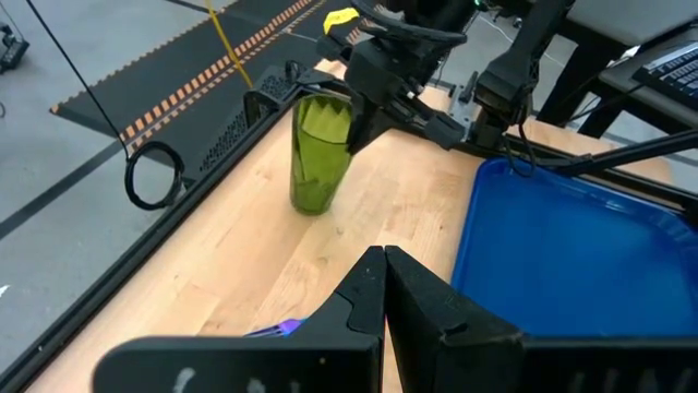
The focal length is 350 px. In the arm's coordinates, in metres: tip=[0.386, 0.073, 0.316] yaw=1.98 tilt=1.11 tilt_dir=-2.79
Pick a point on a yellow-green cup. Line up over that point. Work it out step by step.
Yellow-green cup: at (320, 152)
Going straight down, the gripper lands: below the image
Gap right in the image ≈ -0.029 m
Gap up in the image ≈ 0.261 m
Image right, in the arm's axes = (cos(yaw), sin(yaw)) = (cos(1.98), sin(1.98)) = (-0.398, 0.917)
Image up, in the arm's axes = (-sin(yaw), cos(yaw)) = (-0.917, -0.398)
Move = gap right · image right + gap up · image up = -0.029 · (-0.398, 0.917) + 0.261 · (-0.917, -0.398) = (-0.228, -0.130) m
Goal = tip + move = (0.386, 0.073) + (-0.228, -0.130) = (0.158, -0.057) m
Distance to move = √((-0.228)² + (-0.130)²) = 0.262 m
Lined up before the move (within 0.02 m)? 0.262 ≥ 0.02, so no
